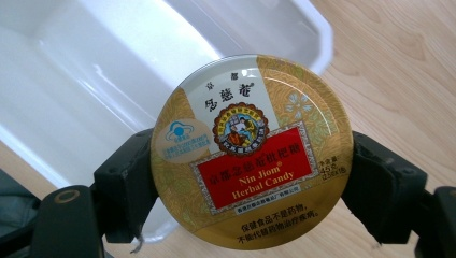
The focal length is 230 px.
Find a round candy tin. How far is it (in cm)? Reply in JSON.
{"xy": [252, 140], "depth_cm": 7.6}
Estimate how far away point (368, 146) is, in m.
0.079
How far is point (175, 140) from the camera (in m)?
0.076
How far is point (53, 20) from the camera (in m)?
0.246
